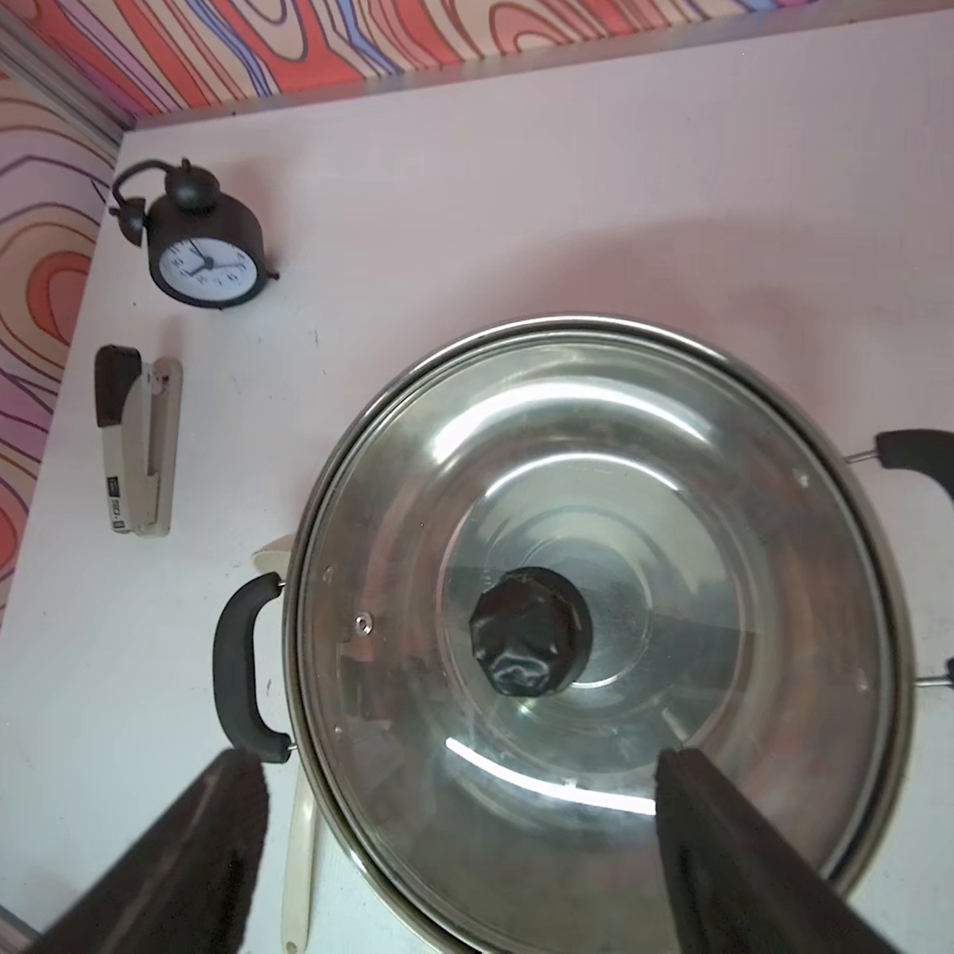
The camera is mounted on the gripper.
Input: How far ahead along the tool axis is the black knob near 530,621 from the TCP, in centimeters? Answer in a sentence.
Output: The along-axis distance from the fingertips to the black knob near 530,621 works out to 8.4 cm.
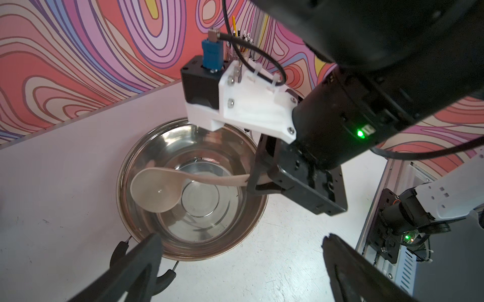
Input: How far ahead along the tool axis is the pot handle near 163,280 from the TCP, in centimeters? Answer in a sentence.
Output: The along-axis distance from the fingertips to the pot handle near 163,280 works out to 5.7 cm.
